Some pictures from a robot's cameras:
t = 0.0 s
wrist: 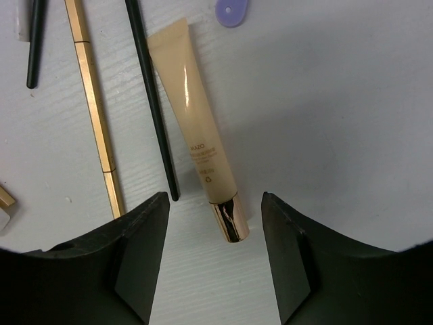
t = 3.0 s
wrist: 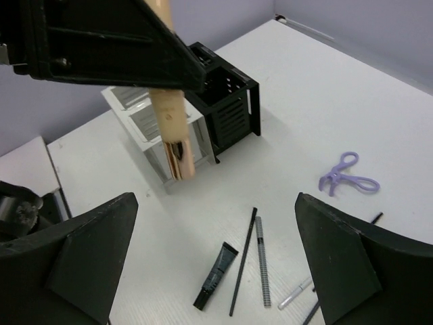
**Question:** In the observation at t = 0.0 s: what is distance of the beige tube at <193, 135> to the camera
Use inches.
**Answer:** 5.5in

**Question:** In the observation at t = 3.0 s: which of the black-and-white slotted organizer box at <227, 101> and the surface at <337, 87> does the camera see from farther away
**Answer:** The surface at <337, 87>

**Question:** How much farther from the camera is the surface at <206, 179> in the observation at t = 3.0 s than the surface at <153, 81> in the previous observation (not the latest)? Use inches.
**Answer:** 13.5in

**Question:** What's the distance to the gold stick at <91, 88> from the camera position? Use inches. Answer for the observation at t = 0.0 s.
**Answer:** 5.7in

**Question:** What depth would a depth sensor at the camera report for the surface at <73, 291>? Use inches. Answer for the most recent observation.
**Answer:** 3.4in

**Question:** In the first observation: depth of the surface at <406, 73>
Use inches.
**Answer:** 5.6in

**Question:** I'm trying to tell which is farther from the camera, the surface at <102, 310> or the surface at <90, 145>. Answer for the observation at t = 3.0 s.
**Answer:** The surface at <90, 145>

